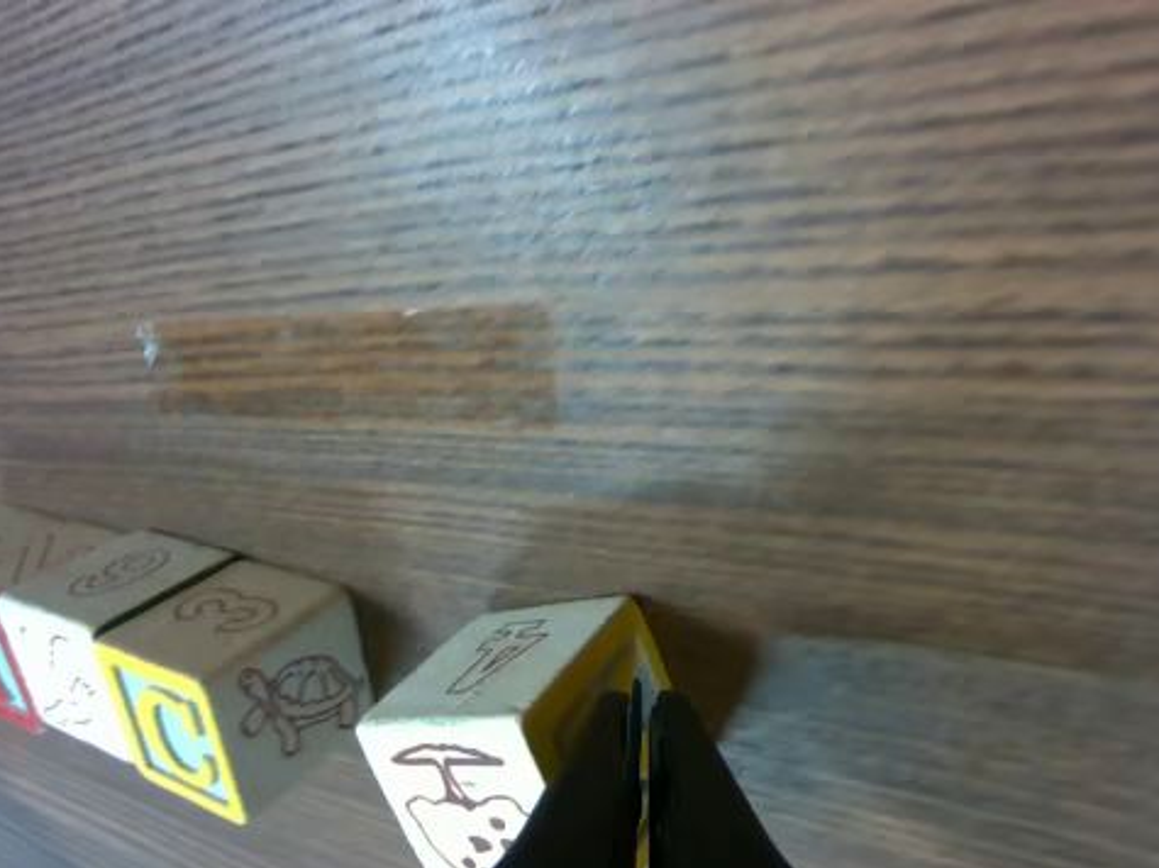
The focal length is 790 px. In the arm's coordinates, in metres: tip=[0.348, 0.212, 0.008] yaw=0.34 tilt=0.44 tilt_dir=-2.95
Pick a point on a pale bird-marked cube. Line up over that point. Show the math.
Pale bird-marked cube: at (469, 730)
Where the gripper would land: (700, 643)
Error right in the image: about -0.017 m
Error up in the image: about 0.002 m
Image right, in the arm's axes = (cos(yaw), sin(yaw)) = (cos(0.34), sin(0.34)) = (0.943, 0.333)
Image up, in the arm's axes = (-sin(yaw), cos(yaw)) = (-0.333, 0.943)
Move = error right * image right + error up * image up = -0.017 * (0.943, 0.333) + 0.002 * (-0.333, 0.943) = (-0.017, -0.004) m
Goal = tip + move = (0.348, 0.212) + (-0.017, -0.004) = (0.331, 0.208) m
Distance to move = sqrt((-0.017)^2 + (-0.004)^2) = 0.017 m
Lined up before moving (within 0.02 m)? 0.017 < 0.02, so yes
